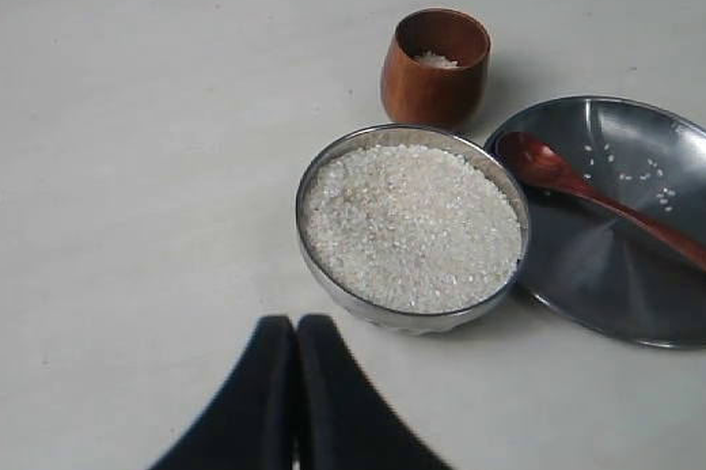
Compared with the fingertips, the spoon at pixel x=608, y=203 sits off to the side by 0.22 m right.
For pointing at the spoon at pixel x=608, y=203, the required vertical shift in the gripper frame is down.
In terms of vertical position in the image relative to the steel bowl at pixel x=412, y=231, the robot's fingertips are further down.
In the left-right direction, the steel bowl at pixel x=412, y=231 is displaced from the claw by 0.08 m right.
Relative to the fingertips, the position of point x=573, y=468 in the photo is lower.
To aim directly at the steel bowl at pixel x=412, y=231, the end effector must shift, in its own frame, down.
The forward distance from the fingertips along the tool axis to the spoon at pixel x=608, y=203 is 0.32 m.
